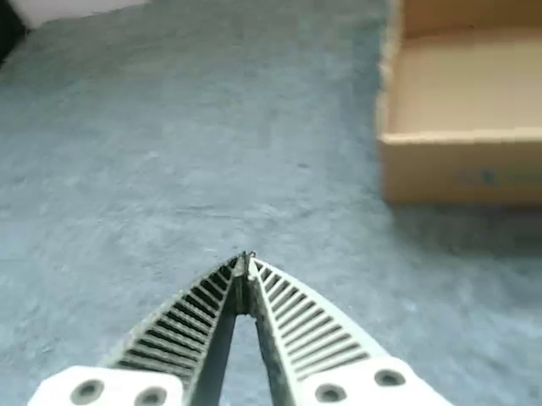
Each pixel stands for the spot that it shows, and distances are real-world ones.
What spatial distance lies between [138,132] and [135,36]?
0.527 feet

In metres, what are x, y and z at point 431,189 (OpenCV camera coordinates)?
(0.078, -0.007, 0.186)

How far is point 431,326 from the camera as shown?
0.166m

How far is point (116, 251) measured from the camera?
0.243 m

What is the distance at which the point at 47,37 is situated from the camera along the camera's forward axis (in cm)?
47.8

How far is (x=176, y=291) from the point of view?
213mm

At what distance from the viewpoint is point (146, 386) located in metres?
0.072

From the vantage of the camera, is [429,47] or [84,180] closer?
[429,47]

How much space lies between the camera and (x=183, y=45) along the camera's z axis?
0.369m

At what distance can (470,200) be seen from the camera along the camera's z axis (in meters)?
0.186

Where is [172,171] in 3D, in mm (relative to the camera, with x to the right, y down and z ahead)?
(-70, -23, 271)

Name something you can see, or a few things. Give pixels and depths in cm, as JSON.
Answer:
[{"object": "box", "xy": [461, 169], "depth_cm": 16.9}]

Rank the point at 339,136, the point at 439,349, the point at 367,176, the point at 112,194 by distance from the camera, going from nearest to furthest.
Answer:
the point at 439,349, the point at 367,176, the point at 339,136, the point at 112,194

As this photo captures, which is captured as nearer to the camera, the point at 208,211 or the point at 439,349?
the point at 439,349

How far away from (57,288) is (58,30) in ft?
1.262

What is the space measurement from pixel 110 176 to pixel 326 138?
0.535 ft

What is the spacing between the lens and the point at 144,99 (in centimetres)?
33.4

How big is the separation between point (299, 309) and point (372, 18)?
0.926ft
